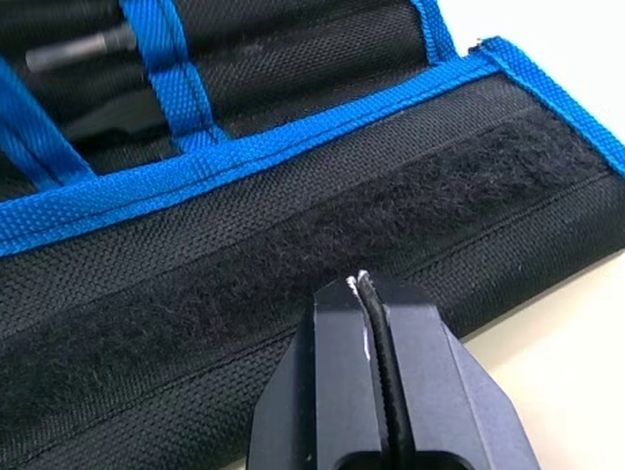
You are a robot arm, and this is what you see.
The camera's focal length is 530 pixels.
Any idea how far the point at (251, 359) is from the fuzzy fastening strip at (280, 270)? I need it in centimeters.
~1.9 cm
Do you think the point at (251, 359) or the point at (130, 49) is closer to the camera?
the point at (251, 359)
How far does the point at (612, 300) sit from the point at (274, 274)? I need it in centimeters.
~7.4 cm
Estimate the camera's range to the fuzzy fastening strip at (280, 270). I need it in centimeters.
~10.6 cm
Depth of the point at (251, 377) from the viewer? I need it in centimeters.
~9.4 cm
